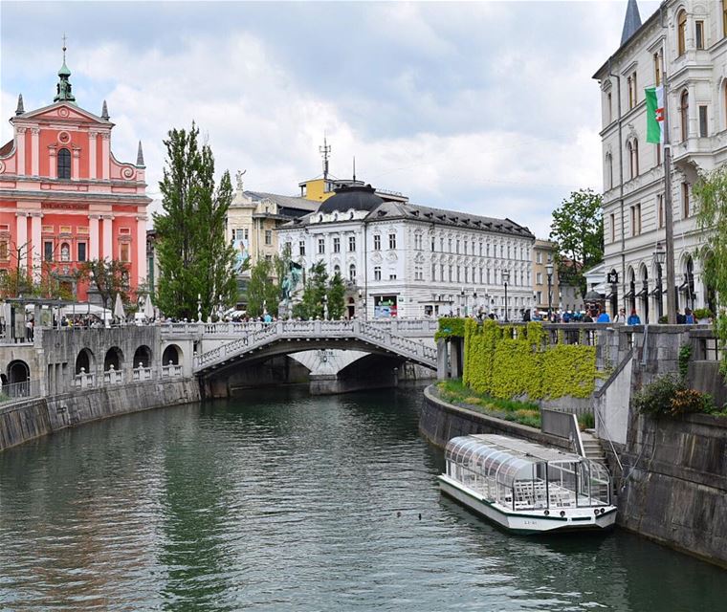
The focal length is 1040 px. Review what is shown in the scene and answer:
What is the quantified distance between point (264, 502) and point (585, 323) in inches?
519

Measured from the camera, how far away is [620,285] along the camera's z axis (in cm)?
6331

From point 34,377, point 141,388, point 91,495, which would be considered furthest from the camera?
point 141,388

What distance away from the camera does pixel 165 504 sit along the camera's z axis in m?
37.0

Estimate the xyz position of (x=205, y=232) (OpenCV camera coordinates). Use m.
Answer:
(-12.09, -5.59, 79.12)

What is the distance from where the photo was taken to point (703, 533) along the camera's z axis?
26062 millimetres

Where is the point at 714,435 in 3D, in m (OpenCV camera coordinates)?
(8.90, 3.29, 26.31)

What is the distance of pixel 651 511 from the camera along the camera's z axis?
28.6 metres

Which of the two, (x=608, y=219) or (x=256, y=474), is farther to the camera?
(x=608, y=219)

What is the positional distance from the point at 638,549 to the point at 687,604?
13.7ft

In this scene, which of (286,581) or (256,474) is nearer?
(286,581)

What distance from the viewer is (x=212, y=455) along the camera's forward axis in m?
48.4

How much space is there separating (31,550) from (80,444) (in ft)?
73.3

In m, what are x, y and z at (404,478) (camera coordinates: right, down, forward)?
(1.61, 6.82, 40.94)

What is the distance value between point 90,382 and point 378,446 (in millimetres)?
21995

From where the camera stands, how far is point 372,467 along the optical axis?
44.0 meters

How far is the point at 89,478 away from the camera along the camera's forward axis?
42188mm

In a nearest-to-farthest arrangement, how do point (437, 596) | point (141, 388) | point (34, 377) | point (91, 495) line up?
point (437, 596) < point (91, 495) < point (34, 377) < point (141, 388)

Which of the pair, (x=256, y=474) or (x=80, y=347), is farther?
(x=80, y=347)

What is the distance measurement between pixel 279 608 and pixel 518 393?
21.3 m

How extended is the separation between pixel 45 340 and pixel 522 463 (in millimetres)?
35236

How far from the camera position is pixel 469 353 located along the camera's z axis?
52.6m

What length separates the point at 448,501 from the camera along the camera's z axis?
3581cm
